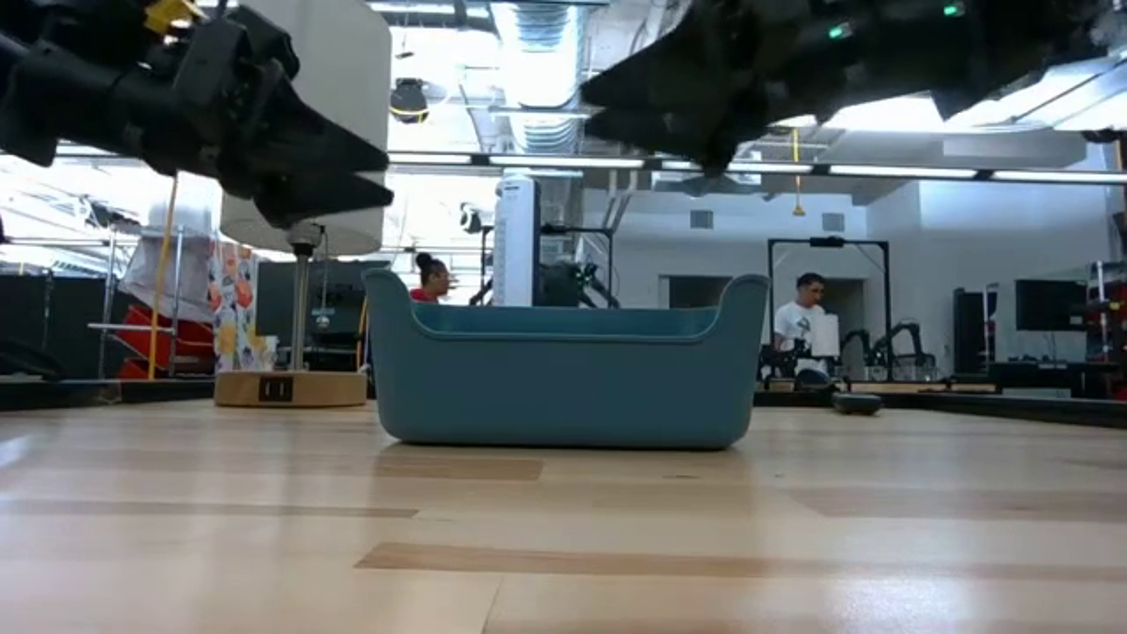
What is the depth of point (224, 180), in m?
0.366
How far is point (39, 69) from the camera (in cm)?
32.6
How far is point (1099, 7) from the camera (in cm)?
31.0
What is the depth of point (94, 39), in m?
0.353
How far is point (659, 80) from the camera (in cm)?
29.6
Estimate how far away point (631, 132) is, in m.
0.353
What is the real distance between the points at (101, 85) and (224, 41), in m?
0.107
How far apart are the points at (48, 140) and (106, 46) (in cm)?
6.8
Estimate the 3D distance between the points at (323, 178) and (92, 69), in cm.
13.6
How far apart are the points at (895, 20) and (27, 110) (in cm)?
48.3
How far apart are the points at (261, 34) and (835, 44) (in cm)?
34.0
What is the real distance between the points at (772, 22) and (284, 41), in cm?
31.4
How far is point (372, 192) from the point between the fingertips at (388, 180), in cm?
3.1
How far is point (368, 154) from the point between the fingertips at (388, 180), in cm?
3.5
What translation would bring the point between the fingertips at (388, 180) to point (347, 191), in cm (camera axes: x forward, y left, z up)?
2.2, 3.6, -0.2
